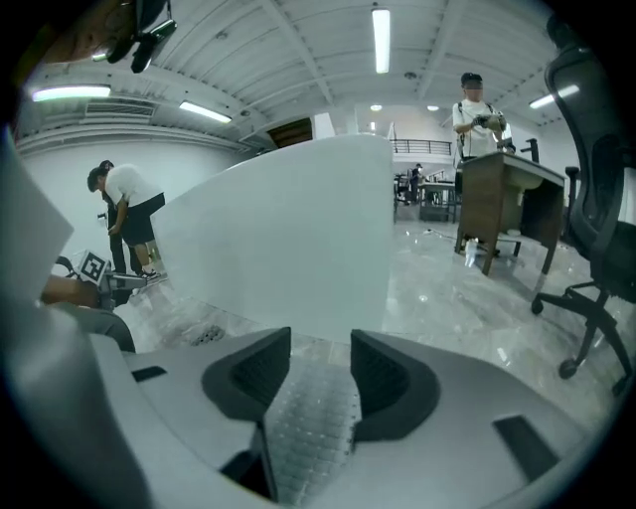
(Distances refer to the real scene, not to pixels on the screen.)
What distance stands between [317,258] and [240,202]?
0.905 feet

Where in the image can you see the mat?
(310, 423)

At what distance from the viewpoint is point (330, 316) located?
0.438m

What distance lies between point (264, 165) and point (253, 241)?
21.4 cm

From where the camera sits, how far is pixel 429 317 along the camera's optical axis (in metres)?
0.505

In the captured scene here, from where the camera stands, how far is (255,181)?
0.353 m

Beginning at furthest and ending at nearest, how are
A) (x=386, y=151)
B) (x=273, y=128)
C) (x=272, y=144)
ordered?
(x=272, y=144)
(x=273, y=128)
(x=386, y=151)

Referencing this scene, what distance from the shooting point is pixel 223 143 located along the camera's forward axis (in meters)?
3.198

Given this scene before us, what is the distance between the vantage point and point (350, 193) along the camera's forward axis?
11.70 inches

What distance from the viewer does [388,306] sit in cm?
61.6

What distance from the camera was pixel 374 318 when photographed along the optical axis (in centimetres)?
39.5

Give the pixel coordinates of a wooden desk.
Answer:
(502, 200)

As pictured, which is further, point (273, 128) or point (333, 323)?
point (273, 128)

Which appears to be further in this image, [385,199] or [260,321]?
[260,321]

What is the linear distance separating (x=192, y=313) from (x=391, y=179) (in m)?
1.016

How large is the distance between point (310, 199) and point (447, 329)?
2.134 ft

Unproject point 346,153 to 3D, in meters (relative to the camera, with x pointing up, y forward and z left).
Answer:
(0.210, 0.268, -0.054)

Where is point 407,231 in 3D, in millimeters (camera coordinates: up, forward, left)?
(380, 2033, -1314)

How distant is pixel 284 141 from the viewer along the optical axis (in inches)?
152.37
